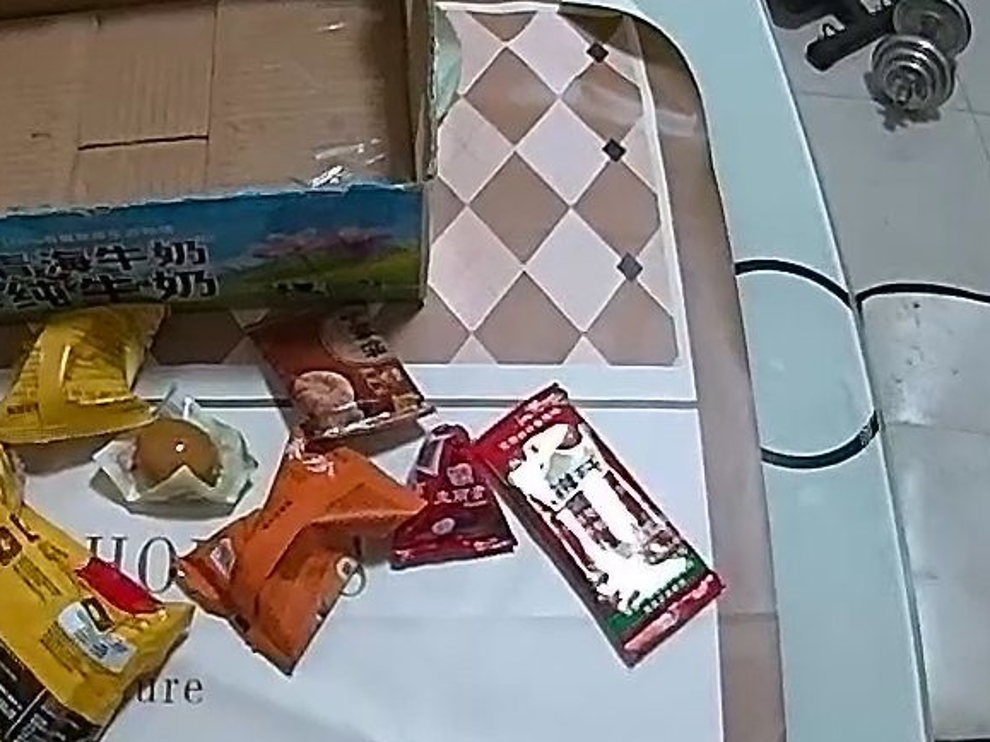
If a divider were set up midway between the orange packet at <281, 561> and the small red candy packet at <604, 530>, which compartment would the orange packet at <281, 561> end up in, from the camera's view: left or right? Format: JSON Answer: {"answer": "left"}
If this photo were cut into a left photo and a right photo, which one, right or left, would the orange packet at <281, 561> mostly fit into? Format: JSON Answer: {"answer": "left"}
